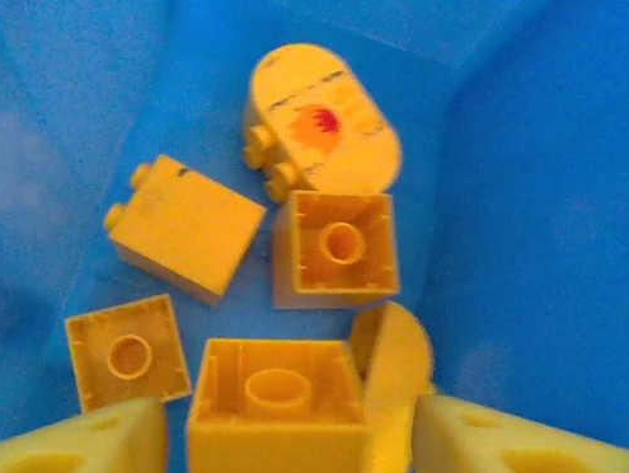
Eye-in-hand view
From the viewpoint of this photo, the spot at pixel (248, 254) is 18.6 cm away.
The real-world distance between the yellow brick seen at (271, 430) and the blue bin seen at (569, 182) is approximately 9.9 cm.
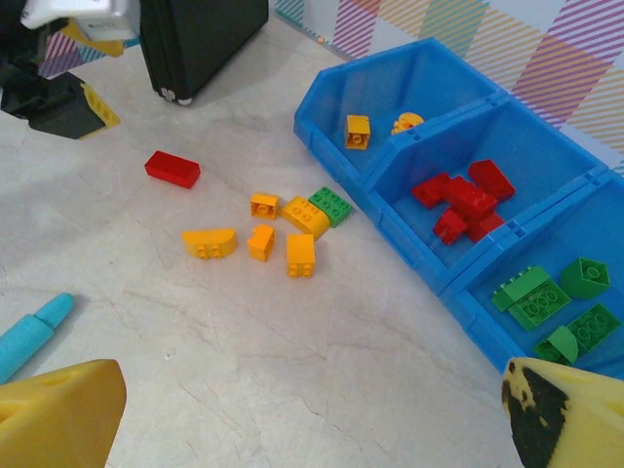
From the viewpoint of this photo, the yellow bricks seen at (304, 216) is 48.0 cm away.
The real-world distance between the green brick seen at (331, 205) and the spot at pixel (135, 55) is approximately 47.1 cm.
